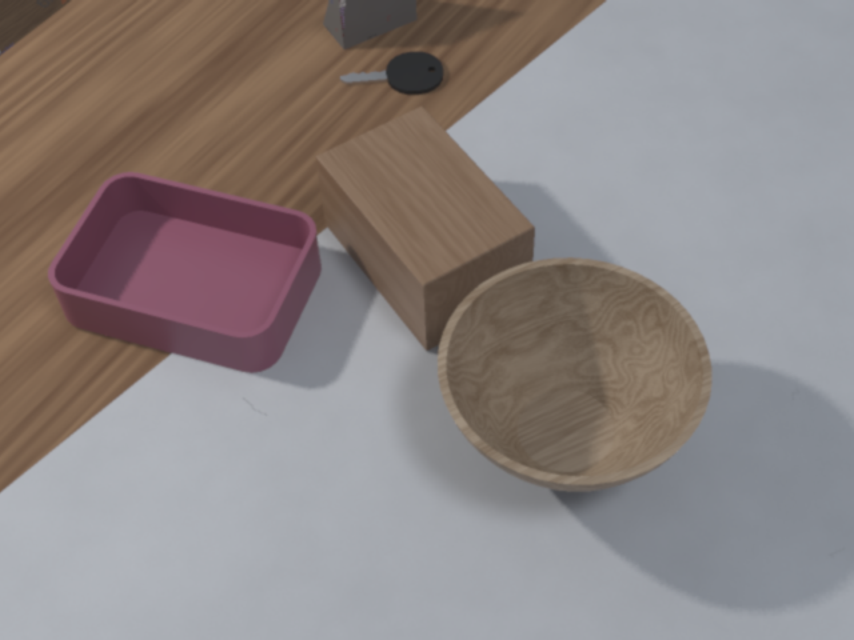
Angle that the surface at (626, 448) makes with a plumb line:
38°
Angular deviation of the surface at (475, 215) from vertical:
90°
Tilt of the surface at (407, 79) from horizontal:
0°
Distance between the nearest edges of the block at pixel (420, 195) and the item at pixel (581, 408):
1.5 cm
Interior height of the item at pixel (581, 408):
4.5 cm
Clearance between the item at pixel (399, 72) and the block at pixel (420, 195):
5.4 cm
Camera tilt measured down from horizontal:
54°
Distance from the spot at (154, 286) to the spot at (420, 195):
12.2 cm
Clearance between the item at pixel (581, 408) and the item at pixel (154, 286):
7.4 cm
